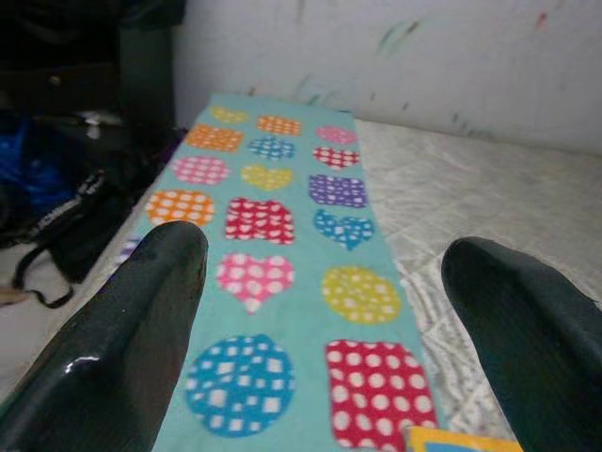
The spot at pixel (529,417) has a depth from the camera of seven centimetres.
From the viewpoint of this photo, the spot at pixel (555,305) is seven centimetres away.
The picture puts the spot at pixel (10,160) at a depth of one hundred ten centimetres.
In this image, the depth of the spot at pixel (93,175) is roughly one hundred ten centimetres.
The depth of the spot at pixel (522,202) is one hundred centimetres.
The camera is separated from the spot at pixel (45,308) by ninety-eight centimetres.
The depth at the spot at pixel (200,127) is one hundred three centimetres.
